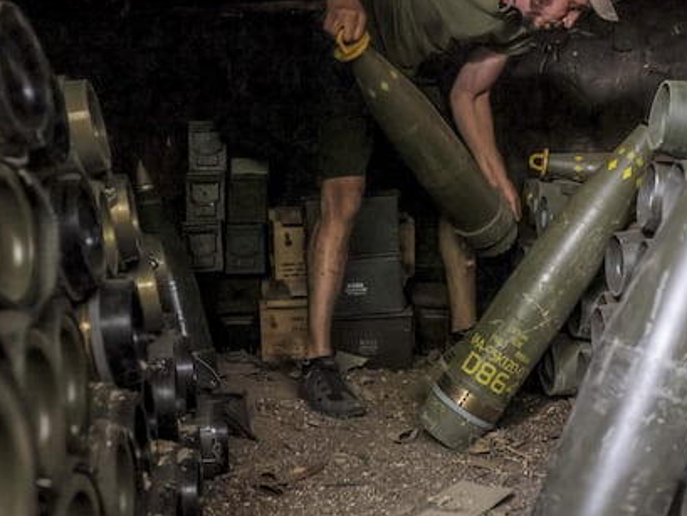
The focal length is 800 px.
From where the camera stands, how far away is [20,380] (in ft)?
3.84

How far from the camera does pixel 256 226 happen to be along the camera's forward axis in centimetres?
439

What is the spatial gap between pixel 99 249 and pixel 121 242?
60 centimetres

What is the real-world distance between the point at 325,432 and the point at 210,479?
61 cm

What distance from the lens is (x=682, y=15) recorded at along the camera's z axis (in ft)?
15.5

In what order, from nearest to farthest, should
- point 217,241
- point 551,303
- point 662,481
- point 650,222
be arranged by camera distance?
point 662,481 < point 650,222 < point 551,303 < point 217,241

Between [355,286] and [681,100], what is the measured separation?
2142 mm

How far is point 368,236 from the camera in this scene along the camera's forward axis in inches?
159

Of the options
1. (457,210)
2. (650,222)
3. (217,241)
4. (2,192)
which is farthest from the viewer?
(217,241)

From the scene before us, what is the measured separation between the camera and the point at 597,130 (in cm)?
491

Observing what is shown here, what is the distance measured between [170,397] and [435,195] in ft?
5.25

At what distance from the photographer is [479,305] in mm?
4407

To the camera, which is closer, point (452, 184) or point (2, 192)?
point (2, 192)

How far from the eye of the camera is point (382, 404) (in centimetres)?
360

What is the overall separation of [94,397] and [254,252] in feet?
9.00

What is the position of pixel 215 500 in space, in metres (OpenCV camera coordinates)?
(-0.42, 0.80, 2.68)

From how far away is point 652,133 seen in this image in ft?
7.38

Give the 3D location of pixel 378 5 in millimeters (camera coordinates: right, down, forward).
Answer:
(154, -1083, 3412)

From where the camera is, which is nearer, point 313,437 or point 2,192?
point 2,192

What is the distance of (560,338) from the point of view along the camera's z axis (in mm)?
3332

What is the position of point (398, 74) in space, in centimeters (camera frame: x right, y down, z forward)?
(22, -71, 309)

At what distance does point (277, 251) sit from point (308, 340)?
2.16 ft

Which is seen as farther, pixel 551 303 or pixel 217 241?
pixel 217 241
